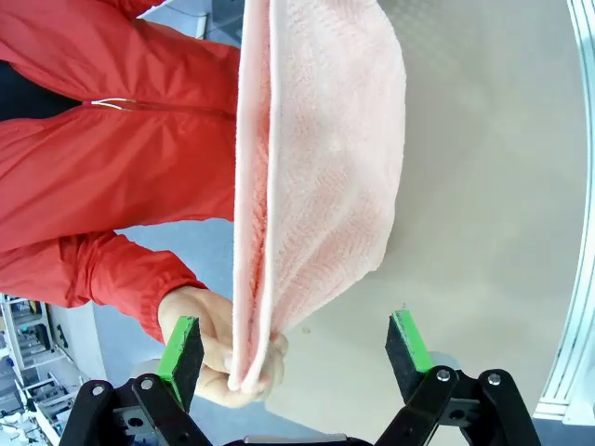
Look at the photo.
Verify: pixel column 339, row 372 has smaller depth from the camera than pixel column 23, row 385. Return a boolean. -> true
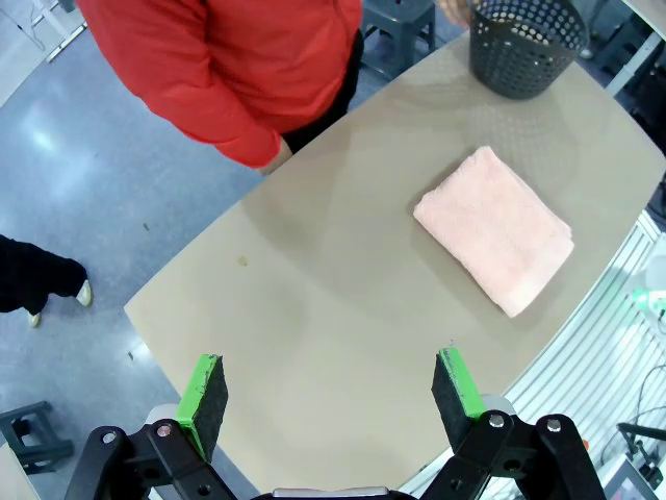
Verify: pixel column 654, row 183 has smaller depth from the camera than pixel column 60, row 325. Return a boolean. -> true
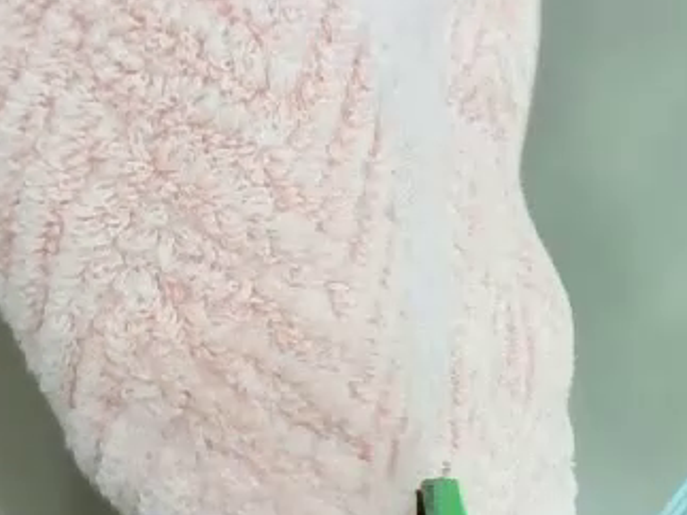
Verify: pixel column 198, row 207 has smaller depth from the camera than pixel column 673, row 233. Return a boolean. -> true
